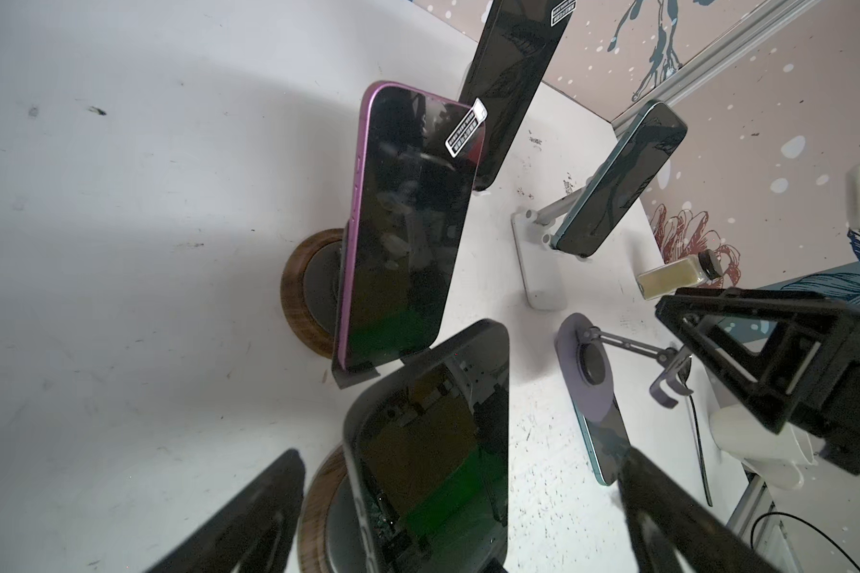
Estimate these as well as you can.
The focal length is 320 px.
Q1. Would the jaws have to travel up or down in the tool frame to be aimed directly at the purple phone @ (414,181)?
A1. up

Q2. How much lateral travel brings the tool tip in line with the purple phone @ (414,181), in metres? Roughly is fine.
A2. 0.02 metres to the left

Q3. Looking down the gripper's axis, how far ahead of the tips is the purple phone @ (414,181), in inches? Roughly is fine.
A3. 4 inches

